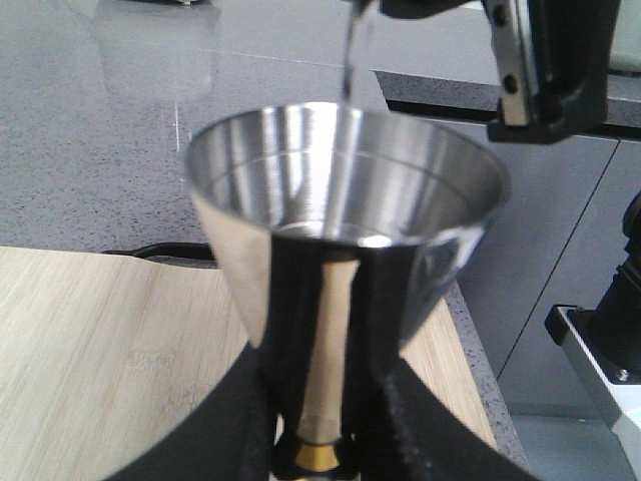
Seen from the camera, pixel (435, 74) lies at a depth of 718 mm.
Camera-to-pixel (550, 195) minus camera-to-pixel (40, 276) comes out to 588 mm.
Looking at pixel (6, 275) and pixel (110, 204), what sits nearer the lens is pixel (6, 275).
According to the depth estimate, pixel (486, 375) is 266 mm from the camera.
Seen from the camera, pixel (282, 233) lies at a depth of 62 mm.
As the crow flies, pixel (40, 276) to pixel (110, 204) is 100 mm.
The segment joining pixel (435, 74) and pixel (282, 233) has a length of 710 mm.
